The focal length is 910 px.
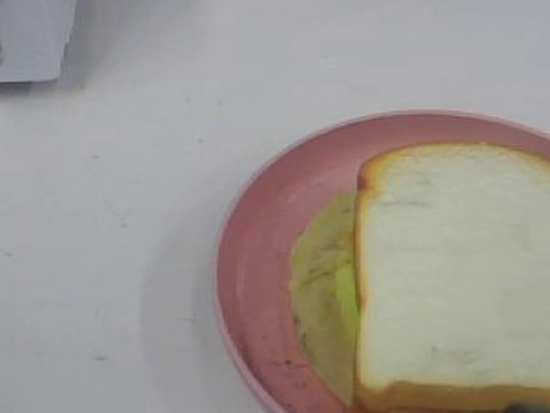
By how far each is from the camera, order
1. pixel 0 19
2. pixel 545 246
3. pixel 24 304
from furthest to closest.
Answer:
pixel 0 19, pixel 24 304, pixel 545 246

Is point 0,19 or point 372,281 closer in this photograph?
point 372,281

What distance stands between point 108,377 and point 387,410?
5.09 inches

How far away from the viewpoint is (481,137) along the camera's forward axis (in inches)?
18.48

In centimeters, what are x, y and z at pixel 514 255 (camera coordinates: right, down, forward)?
(10.0, 2.1, 38.6)

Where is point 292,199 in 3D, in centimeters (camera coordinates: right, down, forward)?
(0.9, -0.4, 46.0)

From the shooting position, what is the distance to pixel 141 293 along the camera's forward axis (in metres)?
0.438

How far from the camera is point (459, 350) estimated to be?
1.164ft

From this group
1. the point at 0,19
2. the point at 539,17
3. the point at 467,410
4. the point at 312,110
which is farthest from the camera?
the point at 539,17

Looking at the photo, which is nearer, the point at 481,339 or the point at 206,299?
the point at 481,339

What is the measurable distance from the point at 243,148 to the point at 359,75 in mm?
91

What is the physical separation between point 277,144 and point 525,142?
13.0 cm

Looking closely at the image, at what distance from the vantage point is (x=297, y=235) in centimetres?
44.9

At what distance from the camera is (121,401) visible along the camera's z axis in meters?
0.399

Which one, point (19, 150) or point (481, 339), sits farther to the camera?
point (19, 150)

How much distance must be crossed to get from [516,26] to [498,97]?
0.226ft

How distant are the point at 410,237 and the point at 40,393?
178 mm

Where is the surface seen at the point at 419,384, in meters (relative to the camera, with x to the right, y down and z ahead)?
(0.055, 0.068, 0.346)

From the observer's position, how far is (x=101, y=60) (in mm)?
553

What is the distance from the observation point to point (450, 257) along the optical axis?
0.385m

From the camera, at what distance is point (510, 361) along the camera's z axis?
1.154 ft

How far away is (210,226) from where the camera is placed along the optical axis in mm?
466

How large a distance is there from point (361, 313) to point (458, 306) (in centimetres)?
3.9
